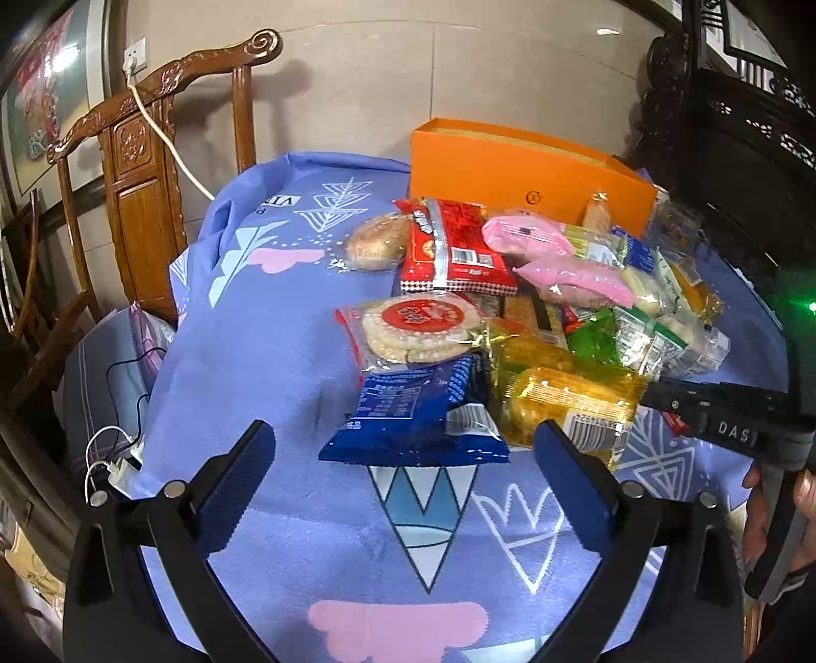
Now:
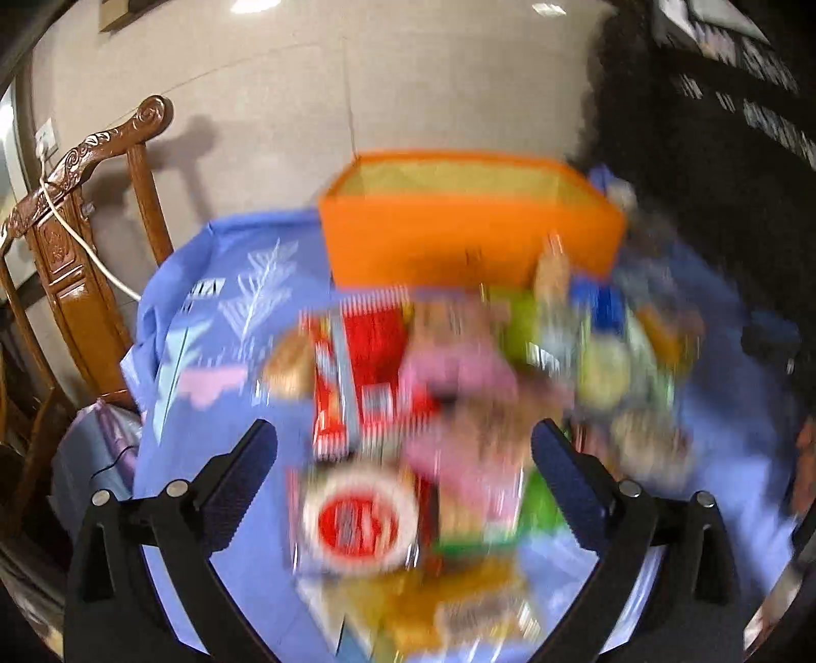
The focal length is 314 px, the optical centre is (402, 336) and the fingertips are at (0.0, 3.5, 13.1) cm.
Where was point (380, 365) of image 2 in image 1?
[466, 236]
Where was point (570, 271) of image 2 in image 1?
[612, 219]
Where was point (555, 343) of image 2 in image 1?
[600, 247]
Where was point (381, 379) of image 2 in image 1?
[468, 246]
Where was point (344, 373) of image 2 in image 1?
[438, 230]
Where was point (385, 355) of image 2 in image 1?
[469, 231]
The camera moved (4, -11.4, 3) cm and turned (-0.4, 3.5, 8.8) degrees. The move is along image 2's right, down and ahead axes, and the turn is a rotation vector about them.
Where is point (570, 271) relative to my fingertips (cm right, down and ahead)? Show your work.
Match in image 1: (612, 219)
Lens distortion: too large to triangulate
Depth ≈ 28.5 cm
Right of the camera ≈ 17.2 cm
Down from the camera ≈ -6.7 cm
Offset = (right, down, depth) - fingertips = (17.2, -6.7, 28.5) - (0.0, 3.5, 13.1) = (17.2, -10.2, 15.4) cm
Is that point where the fingertips would close? no
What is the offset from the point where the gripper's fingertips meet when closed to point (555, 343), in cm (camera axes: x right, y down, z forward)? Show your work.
Match in image 1: (600, 247)
Lens distortion: too large to triangulate
Depth ≈ 22.6 cm
Right of the camera ≈ 12.0 cm
Down from the camera ≈ 0.6 cm
Offset = (right, down, depth) - fingertips = (12.0, 0.6, 22.6) - (0.0, 3.5, 13.1) = (12.0, -2.9, 9.5) cm
Is that point where the fingertips would close? no
